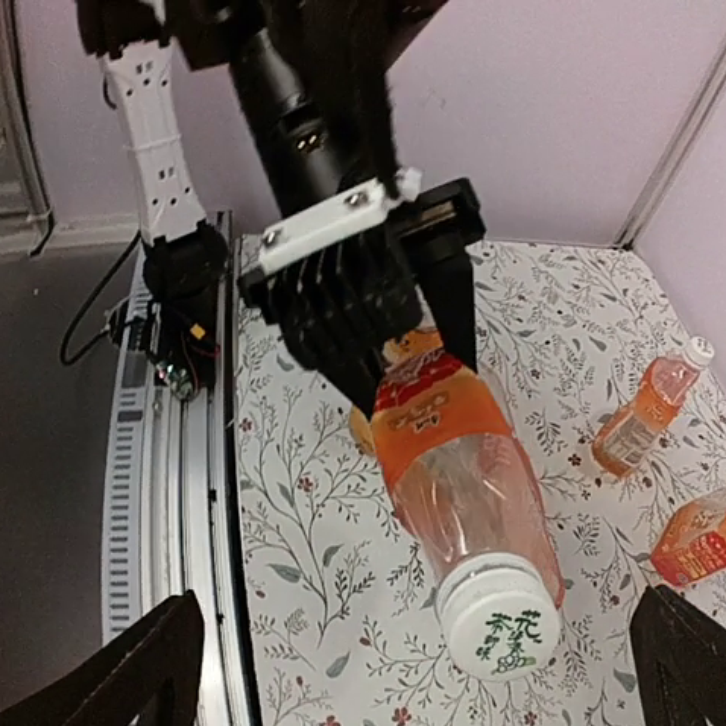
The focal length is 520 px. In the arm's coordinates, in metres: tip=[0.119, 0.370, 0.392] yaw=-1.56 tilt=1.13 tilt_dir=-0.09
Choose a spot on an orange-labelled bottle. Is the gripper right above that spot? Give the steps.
Orange-labelled bottle: pixel (460, 482)
Where the gripper would land: (329, 693)
Offset right in the image ≈ 0.023 m
Offset up in the image ≈ 0.052 m
Image right, in the arm's axes = (cos(yaw), sin(yaw)) = (cos(-1.56), sin(-1.56)) = (0.011, -1.000)
Image up, in the arm's axes = (-sin(yaw), cos(yaw)) = (1.000, 0.011)
Move = offset right × image right + offset up × image up = 0.023 × (0.011, -1.000) + 0.052 × (1.000, 0.011) = (0.052, -0.022) m
New position = tip + move = (0.119, 0.370) + (0.052, -0.022) = (0.171, 0.348) m
Length of the move = √(0.052² + (-0.022)²) = 0.056 m
Lined up (within 0.02 m)? 0.056 ≥ 0.02, so no
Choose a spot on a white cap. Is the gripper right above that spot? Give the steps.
White cap: pixel (497, 614)
Where the gripper would land: (329, 693)
Offset right in the image ≈ 0.023 m
Offset up in the image ≈ 0.006 m
Image right, in the arm's axes = (cos(yaw), sin(yaw)) = (cos(-1.56), sin(-1.56)) = (0.011, -1.000)
Image up, in the arm's axes = (-sin(yaw), cos(yaw)) = (1.000, 0.011)
Move = offset right × image right + offset up × image up = 0.023 × (0.011, -1.000) + 0.006 × (1.000, 0.011) = (0.006, -0.023) m
New position = tip + move = (0.119, 0.370) + (0.006, -0.023) = (0.125, 0.347) m
Length of the move = √(0.006² + (-0.023)²) = 0.024 m
Lined up (within 0.02 m)? 0.024 ≥ 0.02, so no
